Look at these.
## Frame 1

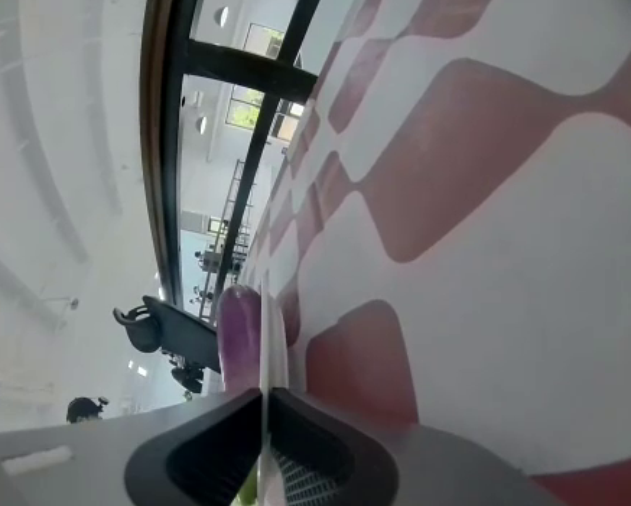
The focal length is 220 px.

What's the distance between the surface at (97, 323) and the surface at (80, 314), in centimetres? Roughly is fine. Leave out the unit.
37
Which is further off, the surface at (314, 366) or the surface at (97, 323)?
surface at (97, 323)
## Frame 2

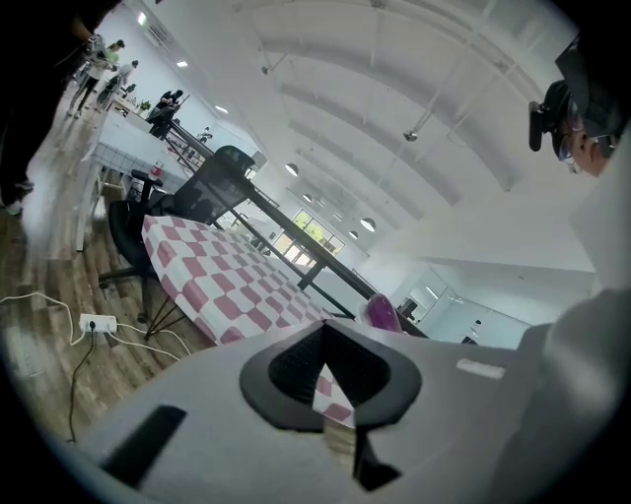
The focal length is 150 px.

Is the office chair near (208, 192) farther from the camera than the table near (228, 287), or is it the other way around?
office chair
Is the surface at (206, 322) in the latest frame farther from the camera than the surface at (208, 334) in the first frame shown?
no
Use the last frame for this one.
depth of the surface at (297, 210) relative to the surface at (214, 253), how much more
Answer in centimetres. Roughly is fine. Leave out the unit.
551
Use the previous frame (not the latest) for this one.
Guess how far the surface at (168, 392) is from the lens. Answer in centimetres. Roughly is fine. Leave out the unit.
340
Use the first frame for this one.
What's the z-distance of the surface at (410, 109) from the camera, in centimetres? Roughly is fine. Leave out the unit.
11
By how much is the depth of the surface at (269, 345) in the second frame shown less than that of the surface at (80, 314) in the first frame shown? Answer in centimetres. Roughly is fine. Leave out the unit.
220
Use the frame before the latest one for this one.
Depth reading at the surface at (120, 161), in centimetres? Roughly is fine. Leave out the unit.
312
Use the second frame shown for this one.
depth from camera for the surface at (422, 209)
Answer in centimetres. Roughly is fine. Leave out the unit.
349
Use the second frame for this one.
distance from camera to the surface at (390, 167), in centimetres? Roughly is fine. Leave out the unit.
321
